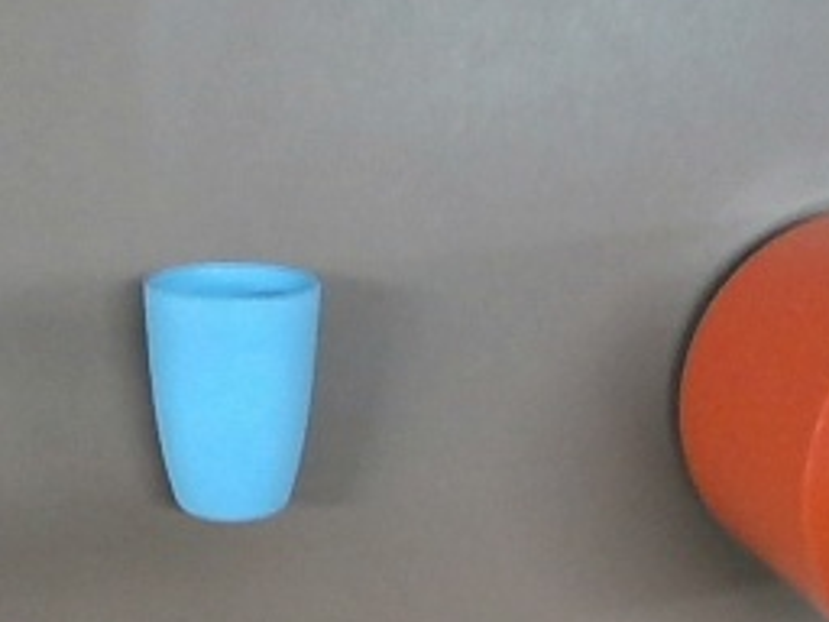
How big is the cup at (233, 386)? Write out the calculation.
True size ≈ 12.2 cm
Endpoints: (233, 264), (233, 523)
Size in the image = 523 − 264 = 259 px
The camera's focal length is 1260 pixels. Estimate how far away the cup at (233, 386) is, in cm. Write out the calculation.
Depth = focal length × true size ÷ size in the image = 1260 × 12.2 ÷ 259 = 59.4 cm
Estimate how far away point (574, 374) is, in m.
0.61
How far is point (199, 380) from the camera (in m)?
0.54
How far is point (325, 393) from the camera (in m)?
0.61
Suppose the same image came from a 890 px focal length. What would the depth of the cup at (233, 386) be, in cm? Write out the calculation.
Depth = focal length × true size ÷ size in the image = 890 × 12.2 ÷ 259 = 41.9 cm
